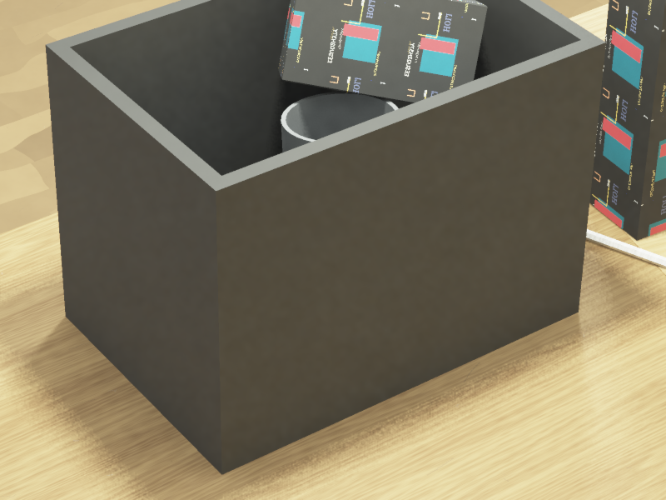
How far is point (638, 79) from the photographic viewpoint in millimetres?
1531

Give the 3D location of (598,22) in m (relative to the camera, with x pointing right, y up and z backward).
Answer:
(0.228, 0.194, -1.856)

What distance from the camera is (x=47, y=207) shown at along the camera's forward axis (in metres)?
2.796

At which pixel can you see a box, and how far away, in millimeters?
(383, 46), 1413 millimeters

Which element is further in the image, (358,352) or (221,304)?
(358,352)

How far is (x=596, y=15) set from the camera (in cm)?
186.6

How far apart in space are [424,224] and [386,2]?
14.9 centimetres

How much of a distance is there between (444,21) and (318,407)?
0.264 meters

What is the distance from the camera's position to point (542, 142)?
1.410 meters

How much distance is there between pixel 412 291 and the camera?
1407 millimetres

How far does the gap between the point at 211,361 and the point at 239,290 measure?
0.189 ft

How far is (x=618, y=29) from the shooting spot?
5.034ft

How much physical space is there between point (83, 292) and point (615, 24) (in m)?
0.420

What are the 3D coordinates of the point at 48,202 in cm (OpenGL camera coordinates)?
(-36.8, 6.2, -280.5)

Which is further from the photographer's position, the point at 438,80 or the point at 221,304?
the point at 438,80

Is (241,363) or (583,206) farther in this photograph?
(583,206)

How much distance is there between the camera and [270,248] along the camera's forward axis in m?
1.307

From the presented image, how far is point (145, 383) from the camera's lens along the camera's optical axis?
4.718ft
